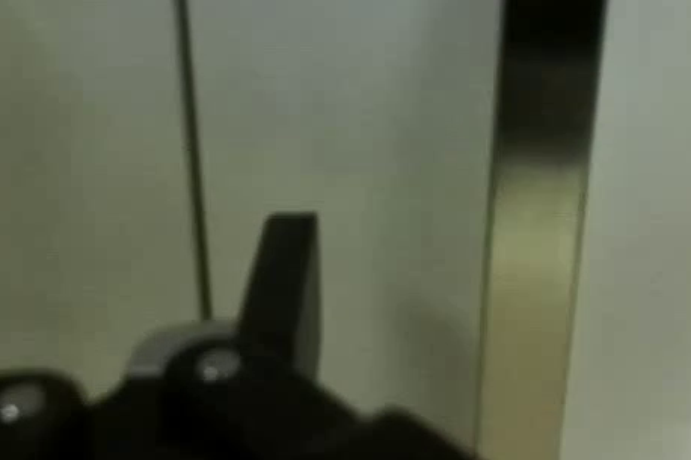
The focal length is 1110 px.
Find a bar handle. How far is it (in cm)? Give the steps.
Position in the image: (549, 141)
Edges: (492, 136), (593, 141)
Size in pixels = sqrt((593 - 492)^2 + (141 - 136)^2) = 101 px
Physical size: about 1.3 cm
Distance from the camera = focal length * physical size / size in pixels = 1110 * 1.3 / 101 = 14.3 cm
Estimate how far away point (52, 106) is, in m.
0.17
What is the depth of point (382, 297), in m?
0.19
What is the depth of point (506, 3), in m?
0.13
